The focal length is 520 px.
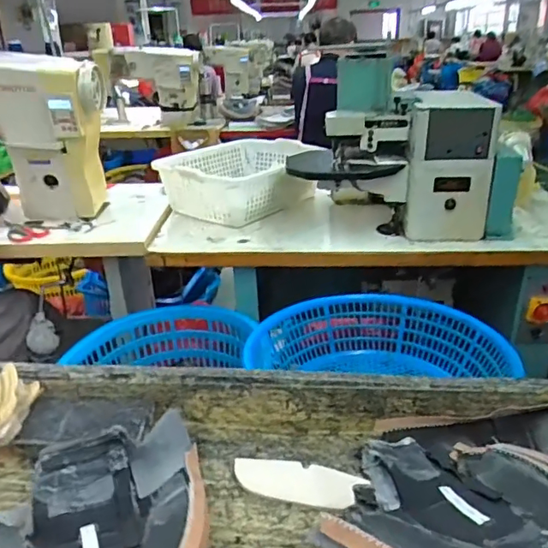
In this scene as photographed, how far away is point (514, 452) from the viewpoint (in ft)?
1.744

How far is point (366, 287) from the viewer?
158.1cm

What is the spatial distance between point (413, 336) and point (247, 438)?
0.651 meters

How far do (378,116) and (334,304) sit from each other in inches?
18.91

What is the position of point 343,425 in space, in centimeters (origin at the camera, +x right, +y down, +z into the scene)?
(9.2, 20.0, 68.9)

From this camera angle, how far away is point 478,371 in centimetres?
108.5

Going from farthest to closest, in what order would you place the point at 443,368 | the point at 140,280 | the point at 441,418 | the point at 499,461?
1. the point at 140,280
2. the point at 443,368
3. the point at 441,418
4. the point at 499,461

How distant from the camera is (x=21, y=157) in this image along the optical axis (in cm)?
135.7

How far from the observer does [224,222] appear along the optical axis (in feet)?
4.694

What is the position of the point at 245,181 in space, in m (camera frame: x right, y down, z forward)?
(-0.075, -0.240, 1.370)

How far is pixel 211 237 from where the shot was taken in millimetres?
1388

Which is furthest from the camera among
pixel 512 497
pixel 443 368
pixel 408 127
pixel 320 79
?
pixel 320 79

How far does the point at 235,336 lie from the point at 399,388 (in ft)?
2.558

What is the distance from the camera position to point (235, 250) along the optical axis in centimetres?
134.3

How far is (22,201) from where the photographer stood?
142.3cm

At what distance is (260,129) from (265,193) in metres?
1.442

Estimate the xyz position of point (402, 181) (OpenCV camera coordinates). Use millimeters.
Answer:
(325, -232, 1323)

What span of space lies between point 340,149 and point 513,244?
1.613ft

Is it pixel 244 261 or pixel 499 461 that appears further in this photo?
pixel 244 261

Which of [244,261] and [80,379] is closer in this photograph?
[80,379]

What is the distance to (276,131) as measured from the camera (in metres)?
2.673

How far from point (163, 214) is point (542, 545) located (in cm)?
127.0

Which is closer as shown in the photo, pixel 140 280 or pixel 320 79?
pixel 140 280
